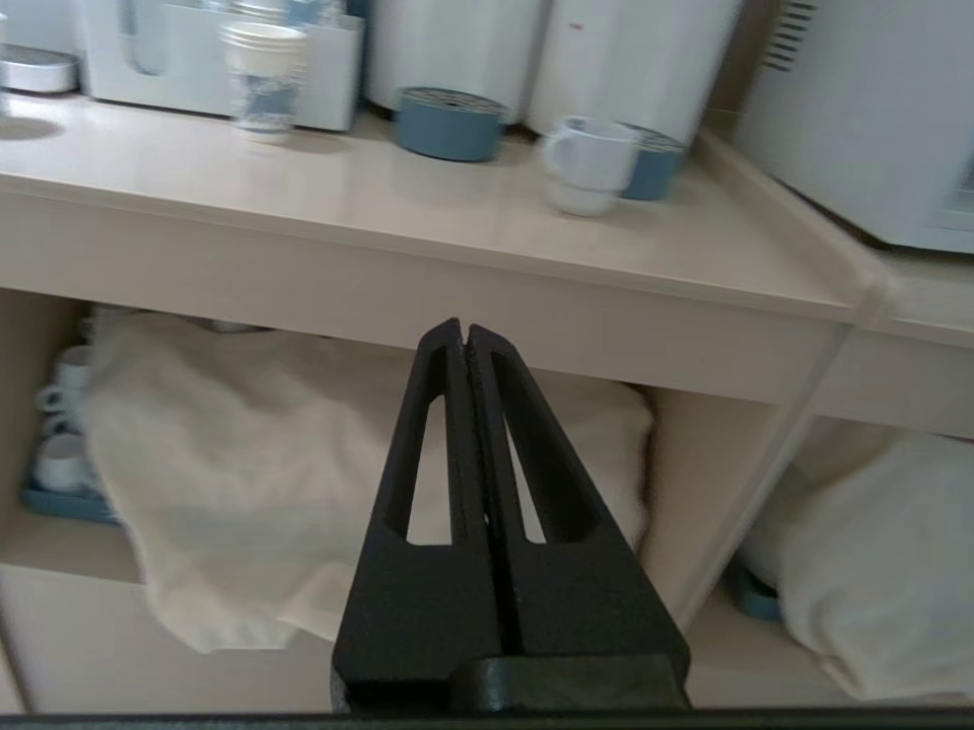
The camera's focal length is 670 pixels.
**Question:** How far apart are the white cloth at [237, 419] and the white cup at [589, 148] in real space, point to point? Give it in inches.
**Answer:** It's about 19.4 inches.

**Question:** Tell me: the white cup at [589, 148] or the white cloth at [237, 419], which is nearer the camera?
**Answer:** The white cup is closer to the camera.

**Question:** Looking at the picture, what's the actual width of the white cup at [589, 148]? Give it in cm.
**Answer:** 8.1 centimetres

